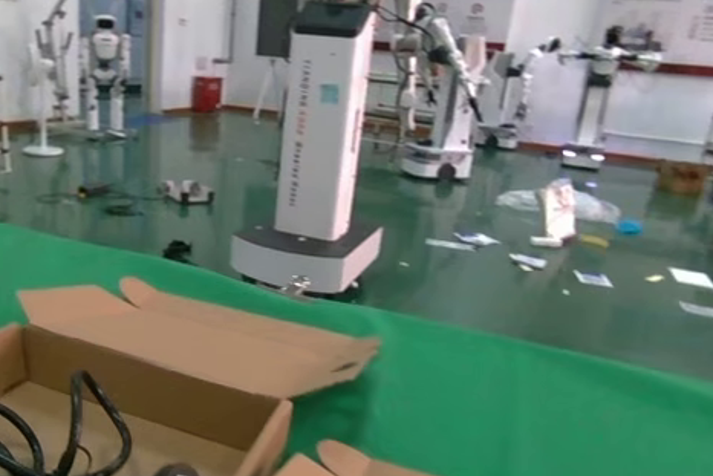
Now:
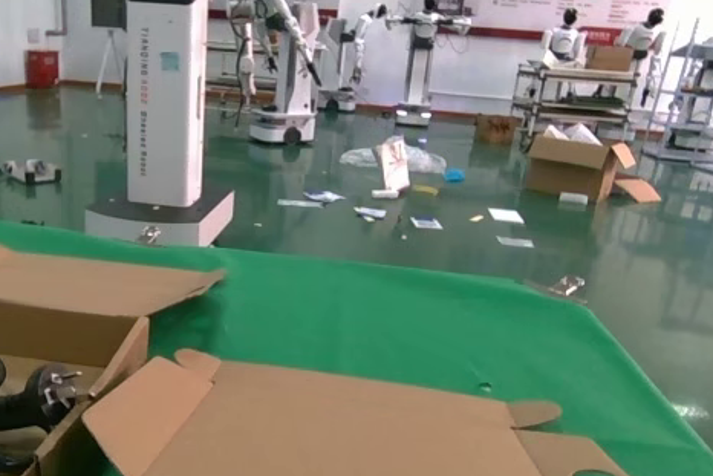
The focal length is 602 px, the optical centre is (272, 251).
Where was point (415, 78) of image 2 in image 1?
[588, 117]
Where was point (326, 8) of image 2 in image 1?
[493, 41]
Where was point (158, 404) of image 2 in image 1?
out of view
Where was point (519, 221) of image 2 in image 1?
[709, 286]
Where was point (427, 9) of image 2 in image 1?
[608, 44]
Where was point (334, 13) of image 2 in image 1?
[501, 46]
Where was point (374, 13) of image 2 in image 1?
[545, 47]
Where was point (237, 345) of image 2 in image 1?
[389, 437]
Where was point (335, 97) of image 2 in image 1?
[496, 133]
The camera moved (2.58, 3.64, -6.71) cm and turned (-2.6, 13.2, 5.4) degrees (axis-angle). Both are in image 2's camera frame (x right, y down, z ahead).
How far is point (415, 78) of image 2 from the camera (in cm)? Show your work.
Match in image 1: (588, 117)
Lens distortion: small
Corrected for the turn = (588, 117) rotated by (2.6, -13.2, -5.4) degrees = (417, 80)
Shift in x = 417 - 415 = 2 px, too small to triangulate
Depth by eye ~ 652.7 cm
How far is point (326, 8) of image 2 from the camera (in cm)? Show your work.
Match in image 1: (493, 41)
Lens distortion: small
Corrected for the turn = (493, 41) rotated by (2.6, -13.2, -5.4) degrees = (327, 9)
Shift in x = 327 - 326 = 1 px, too small to triangulate
Depth by eye ~ 661.4 cm
